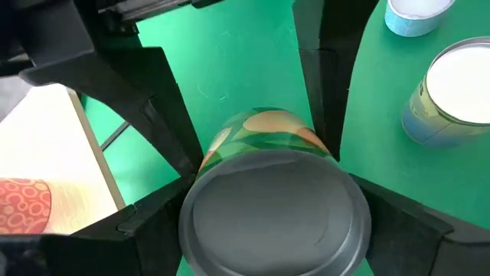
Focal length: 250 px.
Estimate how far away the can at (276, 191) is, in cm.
8.1
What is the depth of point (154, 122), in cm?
10.1
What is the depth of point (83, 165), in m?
0.244
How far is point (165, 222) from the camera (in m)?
0.075
